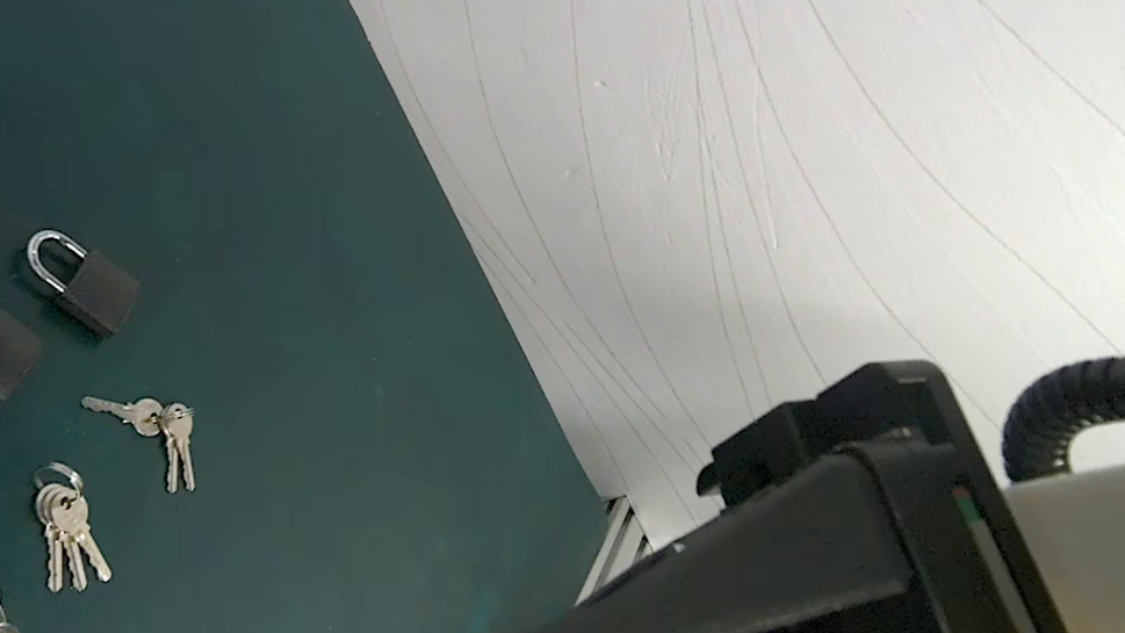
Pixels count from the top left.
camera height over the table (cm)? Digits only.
31.9
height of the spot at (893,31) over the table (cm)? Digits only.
36.3
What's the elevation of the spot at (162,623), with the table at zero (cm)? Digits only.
0.0
